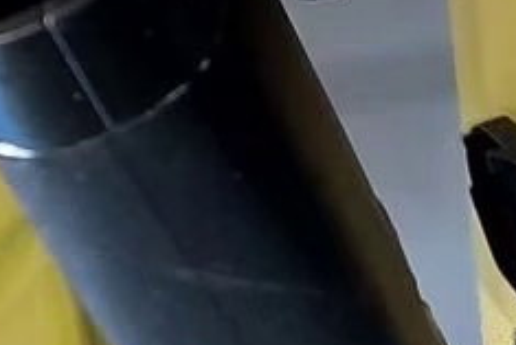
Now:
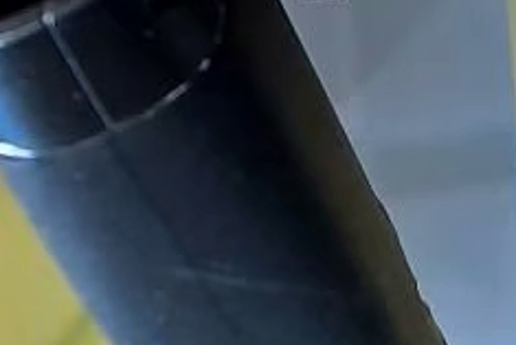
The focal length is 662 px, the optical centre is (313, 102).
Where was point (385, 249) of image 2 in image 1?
on the gripper
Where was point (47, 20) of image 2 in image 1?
on the gripper
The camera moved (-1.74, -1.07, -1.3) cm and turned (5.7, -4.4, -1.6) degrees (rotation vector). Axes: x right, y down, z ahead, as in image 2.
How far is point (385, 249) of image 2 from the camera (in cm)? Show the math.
Same point in image 1: it moves with the camera, so can't triangulate
Estimated depth ≈ 7.5 cm
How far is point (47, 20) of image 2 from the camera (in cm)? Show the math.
Same point in image 1: it moves with the camera, so can't triangulate
Estimated depth ≈ 5.1 cm
